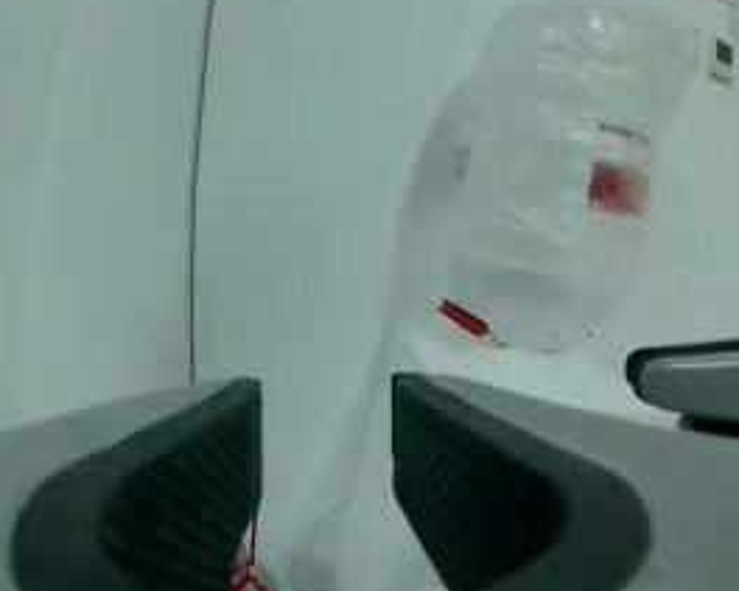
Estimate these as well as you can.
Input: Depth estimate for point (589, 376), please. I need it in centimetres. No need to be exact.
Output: 56 cm.
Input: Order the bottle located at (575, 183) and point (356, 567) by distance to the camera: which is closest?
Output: The bottle located at (575, 183).
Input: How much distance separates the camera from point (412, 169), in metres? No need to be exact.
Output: 0.65 m.
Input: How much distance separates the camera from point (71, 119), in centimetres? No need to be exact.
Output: 52 cm.
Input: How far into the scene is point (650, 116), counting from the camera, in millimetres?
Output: 437 mm.
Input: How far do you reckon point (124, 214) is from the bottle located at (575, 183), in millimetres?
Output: 620 mm.
